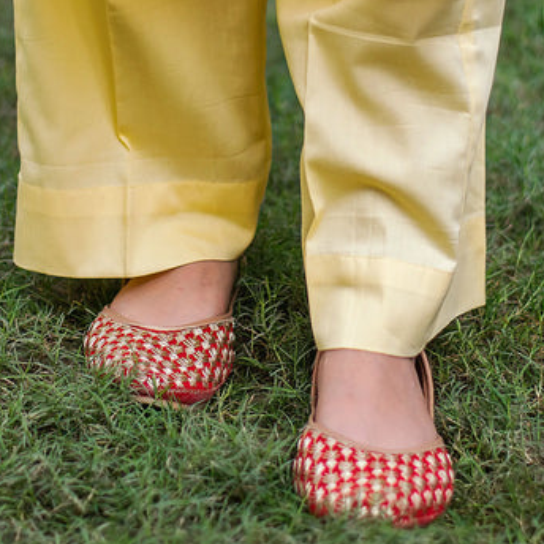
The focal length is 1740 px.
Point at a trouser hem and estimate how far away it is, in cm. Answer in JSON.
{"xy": [132, 226], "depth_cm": 107.3}
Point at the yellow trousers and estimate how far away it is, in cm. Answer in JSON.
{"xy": [206, 119], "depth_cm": 105.7}
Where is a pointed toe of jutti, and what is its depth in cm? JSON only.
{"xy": [374, 473], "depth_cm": 94.4}
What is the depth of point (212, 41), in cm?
104.3
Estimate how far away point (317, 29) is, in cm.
96.6
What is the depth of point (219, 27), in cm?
104.1
